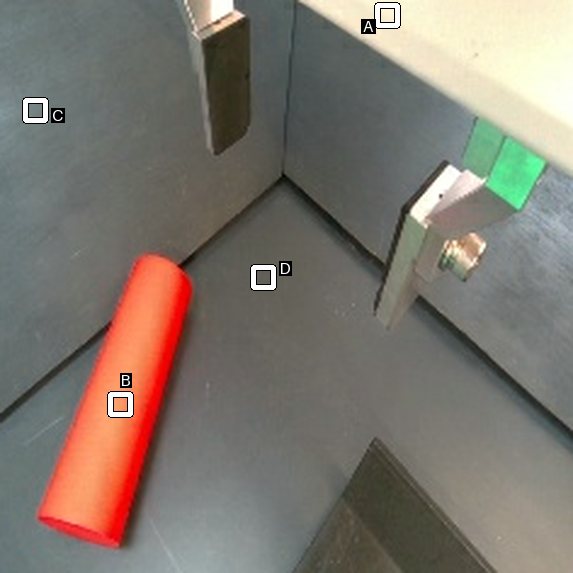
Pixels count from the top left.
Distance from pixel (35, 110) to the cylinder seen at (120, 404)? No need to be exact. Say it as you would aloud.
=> Eighteen centimetres
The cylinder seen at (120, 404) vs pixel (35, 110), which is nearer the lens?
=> The cylinder seen at (120, 404)
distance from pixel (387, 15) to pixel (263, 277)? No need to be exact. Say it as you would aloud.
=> Twenty-nine centimetres
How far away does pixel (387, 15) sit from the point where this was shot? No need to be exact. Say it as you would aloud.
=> Seven centimetres
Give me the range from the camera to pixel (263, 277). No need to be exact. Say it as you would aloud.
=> Thirty-six centimetres
